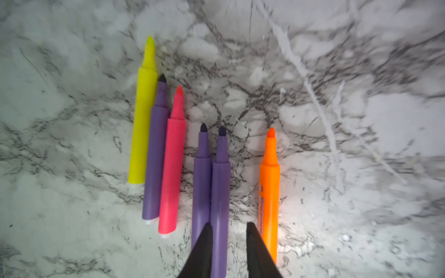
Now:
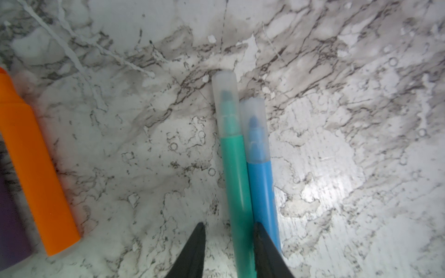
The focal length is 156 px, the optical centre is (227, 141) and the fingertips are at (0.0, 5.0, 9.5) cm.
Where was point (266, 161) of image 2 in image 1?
out of view
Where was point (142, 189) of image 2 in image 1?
[345, 269]
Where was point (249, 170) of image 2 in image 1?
out of view
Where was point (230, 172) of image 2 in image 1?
out of view
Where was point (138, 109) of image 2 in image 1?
[374, 204]
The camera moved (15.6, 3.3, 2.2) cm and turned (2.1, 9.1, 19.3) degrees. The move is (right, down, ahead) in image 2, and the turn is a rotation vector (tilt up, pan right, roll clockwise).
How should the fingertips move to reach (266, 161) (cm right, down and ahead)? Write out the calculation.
Same point in image 1: out of view, so can't triangulate
Estimated depth ≈ 9.3 cm
Right of the camera = (x − centre x) × depth / focal length = (266 − 227) × 9.3 / 156 = 2.3 cm
Down from the camera = (y − centre y) × depth / focal length = (161 − 141) × 9.3 / 156 = 1.2 cm
Offset = (right, down, depth) − fingertips = (2.3, 1.2, 9.3) − (0.0, 5.0, 9.5) = (2.3, -3.8, -0.2) cm
Between the fingers? no
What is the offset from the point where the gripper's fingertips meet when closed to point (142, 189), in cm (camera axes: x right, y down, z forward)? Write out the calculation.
Same point in image 1: (345, 269)
Lens distortion: small
With the camera's turn undone = (345, 269) rotated by (-2.1, -9.1, -19.3) degrees = (344, 225)
Parallax in x = 344 − 142 = 202 px
Pixels from centre = 344 − 227 = 117 px
Depth = (focal length × move right − pixels from centre × move ahead) / parallax = (156 × 15.6 − 117 × 2.2) / 202 = (2433.6 − 257.4) / 202 = 2176.2 / 202 = 10.8 cm
Right of the camera ≈ -6.0 cm
Down from the camera ≈ 3.1 cm
Offset = (right, down, depth) − fingertips = (-6.0, 3.1, 10.8) − (0.0, 5.0, 9.5) = (-6.0, -1.9, 1.3) cm
Between the fingers? no
